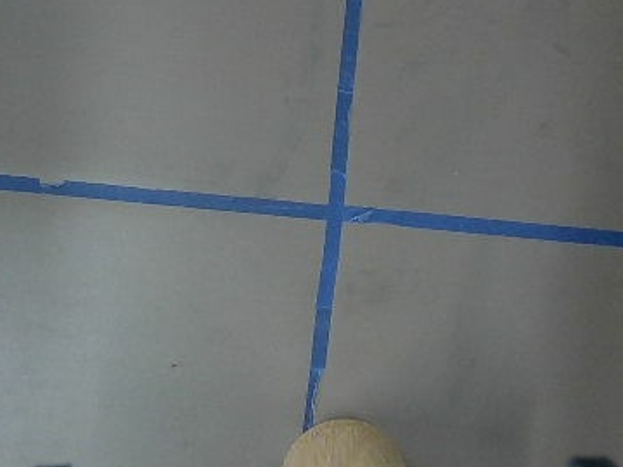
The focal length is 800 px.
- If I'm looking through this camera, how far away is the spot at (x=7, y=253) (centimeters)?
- 50.8 cm
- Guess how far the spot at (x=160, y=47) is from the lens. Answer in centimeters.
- 49.1 cm
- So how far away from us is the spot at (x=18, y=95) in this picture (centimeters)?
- 49.4 cm
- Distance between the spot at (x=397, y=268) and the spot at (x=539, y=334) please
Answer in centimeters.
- 10.0 cm
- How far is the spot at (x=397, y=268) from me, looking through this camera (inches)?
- 20.3 in
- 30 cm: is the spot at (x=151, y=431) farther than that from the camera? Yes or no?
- yes
